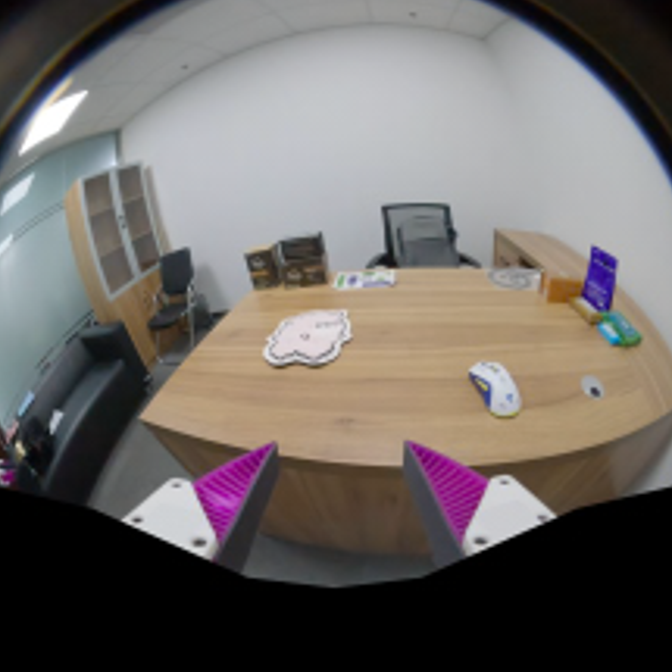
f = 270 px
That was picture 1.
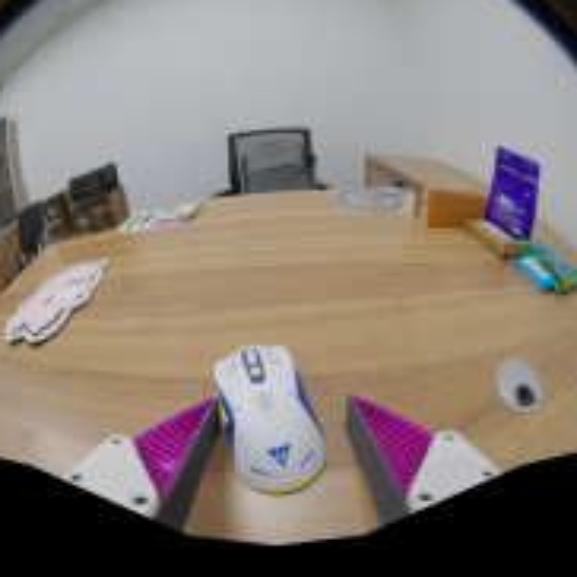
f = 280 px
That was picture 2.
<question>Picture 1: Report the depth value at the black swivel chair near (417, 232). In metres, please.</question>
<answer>1.39 meters</answer>
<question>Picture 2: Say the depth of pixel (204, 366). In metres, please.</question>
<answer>0.24 meters</answer>
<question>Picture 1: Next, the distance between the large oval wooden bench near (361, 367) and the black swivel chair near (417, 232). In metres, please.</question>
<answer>1.15 meters</answer>
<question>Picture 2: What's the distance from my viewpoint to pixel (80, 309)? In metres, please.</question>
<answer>0.32 meters</answer>
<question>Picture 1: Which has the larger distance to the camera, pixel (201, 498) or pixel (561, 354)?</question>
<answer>pixel (561, 354)</answer>
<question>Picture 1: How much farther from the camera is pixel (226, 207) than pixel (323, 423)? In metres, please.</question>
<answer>1.59 meters</answer>
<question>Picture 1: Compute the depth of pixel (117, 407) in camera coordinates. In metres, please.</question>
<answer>1.31 meters</answer>
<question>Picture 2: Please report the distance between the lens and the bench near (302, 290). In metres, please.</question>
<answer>0.33 meters</answer>
